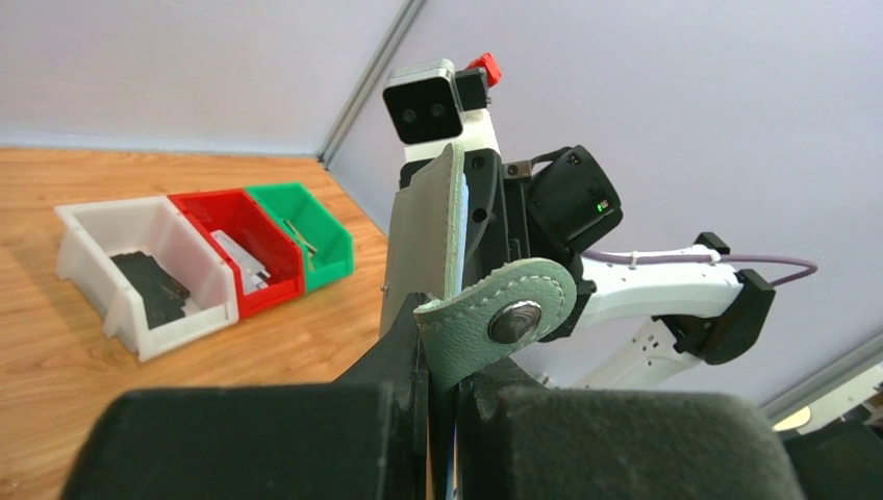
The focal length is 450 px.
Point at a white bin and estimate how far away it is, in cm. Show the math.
Pixel: (124, 226)
Opposite edges: (89, 203), (197, 338)
Size in the image = sqrt((197 - 89)**2 + (338 - 203)**2) = 173 px
Actual size ~ 18.8 cm
Depth = focal length * actual size / size in the image = 450 * 18.8 / 173 = 48.9 cm
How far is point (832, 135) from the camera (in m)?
0.67
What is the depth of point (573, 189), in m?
0.32
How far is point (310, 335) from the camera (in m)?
0.65
